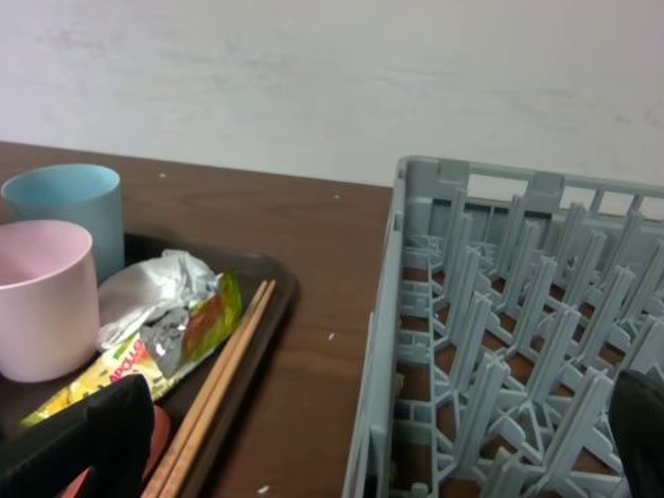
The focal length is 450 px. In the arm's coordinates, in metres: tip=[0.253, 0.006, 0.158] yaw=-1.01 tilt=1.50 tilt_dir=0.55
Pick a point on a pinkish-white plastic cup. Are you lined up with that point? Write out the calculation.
Pinkish-white plastic cup: pixel (20, 267)
Spot straight below the gripper: below the picture
Gap right in the picture ≈ -0.226 m
Gap up in the picture ≈ 0.175 m
Picture right, in the arm's axes = (cos(yaw), sin(yaw)) = (cos(-1.01), sin(-1.01)) = (0.532, -0.847)
Picture up, in the arm's axes = (-sin(yaw), cos(yaw)) = (0.847, 0.532)
Move = gap right × picture right + gap up × picture up = -0.226 × (0.532, -0.847) + 0.175 × (0.847, 0.532) = (0.028, 0.285) m
Target = tip + move = (0.253, 0.006) + (0.028, 0.285) = (0.281, 0.291) m
Length of the move = √(0.028² + 0.285²) = 0.286 m
Lined up (within 0.02 m)? 0.286 ≥ 0.02, so no
